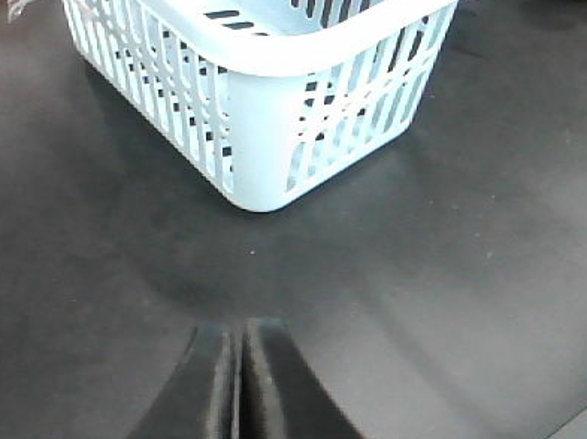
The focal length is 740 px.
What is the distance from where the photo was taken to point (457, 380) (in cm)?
39.8

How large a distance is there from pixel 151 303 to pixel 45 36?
262 millimetres

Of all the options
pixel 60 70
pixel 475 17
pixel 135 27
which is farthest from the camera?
pixel 475 17

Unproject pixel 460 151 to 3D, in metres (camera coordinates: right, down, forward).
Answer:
(0.112, -0.046, 0.504)

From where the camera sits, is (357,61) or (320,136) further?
(320,136)

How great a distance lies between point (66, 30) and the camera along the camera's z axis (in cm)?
55.9

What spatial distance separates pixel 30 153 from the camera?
0.475 m

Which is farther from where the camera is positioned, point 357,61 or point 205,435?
point 357,61

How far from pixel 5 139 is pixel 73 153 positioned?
4.9 cm

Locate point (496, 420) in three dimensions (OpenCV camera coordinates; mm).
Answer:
(101, 101, 386)

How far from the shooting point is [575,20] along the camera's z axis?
0.607m

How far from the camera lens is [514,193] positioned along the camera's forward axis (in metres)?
0.484

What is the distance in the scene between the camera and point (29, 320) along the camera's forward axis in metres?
0.397

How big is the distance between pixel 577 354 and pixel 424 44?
188 millimetres

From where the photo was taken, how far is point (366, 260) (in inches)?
17.38

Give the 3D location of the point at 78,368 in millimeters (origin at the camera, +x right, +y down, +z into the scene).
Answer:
(-113, 78, 383)

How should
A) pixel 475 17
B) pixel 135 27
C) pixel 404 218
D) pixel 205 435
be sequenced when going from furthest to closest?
pixel 475 17 → pixel 404 218 → pixel 135 27 → pixel 205 435

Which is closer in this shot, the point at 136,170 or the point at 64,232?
the point at 64,232

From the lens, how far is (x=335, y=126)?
1.372ft

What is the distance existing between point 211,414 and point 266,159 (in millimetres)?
321

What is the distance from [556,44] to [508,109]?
94 mm

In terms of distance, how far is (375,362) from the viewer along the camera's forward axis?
0.400 m

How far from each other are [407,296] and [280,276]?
0.073m
